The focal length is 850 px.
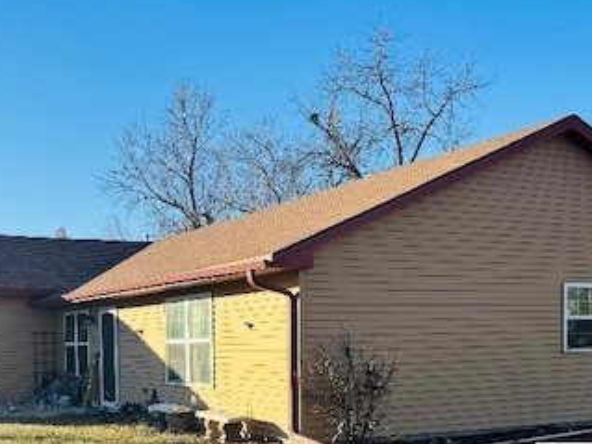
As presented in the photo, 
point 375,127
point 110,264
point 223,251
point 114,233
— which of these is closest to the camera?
point 223,251

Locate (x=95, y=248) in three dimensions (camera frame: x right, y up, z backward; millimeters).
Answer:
(-5084, -662, -21093)

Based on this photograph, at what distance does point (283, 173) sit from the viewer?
30.8 meters

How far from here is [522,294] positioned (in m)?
11.6

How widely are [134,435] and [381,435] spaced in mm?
3177

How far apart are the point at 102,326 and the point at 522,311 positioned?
7.79 meters

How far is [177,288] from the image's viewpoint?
42.0 feet

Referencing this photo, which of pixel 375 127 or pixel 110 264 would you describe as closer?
pixel 110 264

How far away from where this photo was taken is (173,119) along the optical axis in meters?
32.2

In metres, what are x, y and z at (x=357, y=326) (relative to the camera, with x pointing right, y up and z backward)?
(0.72, -1.24, -10.30)

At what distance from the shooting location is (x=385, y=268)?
10.6m

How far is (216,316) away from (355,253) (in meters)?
2.54

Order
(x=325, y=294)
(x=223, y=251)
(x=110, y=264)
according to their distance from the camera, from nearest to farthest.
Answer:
(x=325, y=294) < (x=223, y=251) < (x=110, y=264)

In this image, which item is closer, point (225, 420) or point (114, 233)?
point (225, 420)

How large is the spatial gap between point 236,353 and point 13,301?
7.97 meters

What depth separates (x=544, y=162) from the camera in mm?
11975

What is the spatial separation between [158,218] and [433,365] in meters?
22.9

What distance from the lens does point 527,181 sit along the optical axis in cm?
1181

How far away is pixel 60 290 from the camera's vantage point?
17671mm

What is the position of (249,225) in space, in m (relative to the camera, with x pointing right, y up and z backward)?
(-0.80, -0.06, -14.49)

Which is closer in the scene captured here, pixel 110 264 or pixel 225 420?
pixel 225 420

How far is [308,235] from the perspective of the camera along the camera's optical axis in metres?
9.91

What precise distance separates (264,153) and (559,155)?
19760mm
